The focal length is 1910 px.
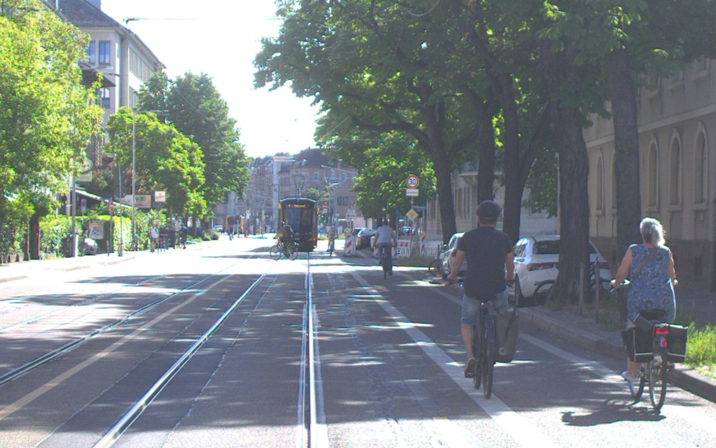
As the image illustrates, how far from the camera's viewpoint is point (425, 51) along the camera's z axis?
53.7 meters

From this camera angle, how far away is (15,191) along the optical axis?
6562cm

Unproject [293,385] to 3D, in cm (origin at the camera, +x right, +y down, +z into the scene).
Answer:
(-62, 155, 1846)

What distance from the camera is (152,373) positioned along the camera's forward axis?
19.7 m

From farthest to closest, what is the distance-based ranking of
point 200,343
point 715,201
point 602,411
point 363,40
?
point 363,40
point 715,201
point 200,343
point 602,411

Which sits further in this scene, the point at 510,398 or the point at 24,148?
the point at 24,148

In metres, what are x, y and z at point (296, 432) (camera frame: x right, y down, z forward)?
(-0.47, 1.56, 14.40)

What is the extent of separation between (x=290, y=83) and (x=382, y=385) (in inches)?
1936

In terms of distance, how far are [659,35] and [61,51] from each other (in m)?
39.3

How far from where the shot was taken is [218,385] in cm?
1831

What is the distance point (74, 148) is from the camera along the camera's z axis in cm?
6832

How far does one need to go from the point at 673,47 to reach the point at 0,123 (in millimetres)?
36978

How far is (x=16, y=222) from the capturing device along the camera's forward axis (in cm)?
6922

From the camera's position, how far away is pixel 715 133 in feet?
145

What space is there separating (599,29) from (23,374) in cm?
1607

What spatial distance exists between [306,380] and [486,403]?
2.66m

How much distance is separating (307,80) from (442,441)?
54.2 meters

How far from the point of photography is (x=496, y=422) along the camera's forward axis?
15476mm

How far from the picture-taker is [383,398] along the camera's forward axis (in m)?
17.4

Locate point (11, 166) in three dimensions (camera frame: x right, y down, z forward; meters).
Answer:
(-11.83, -1.96, 65.24)

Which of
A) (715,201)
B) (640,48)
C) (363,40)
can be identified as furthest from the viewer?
(363,40)

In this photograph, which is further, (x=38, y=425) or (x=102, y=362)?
(x=102, y=362)

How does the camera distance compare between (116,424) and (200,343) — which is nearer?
(116,424)
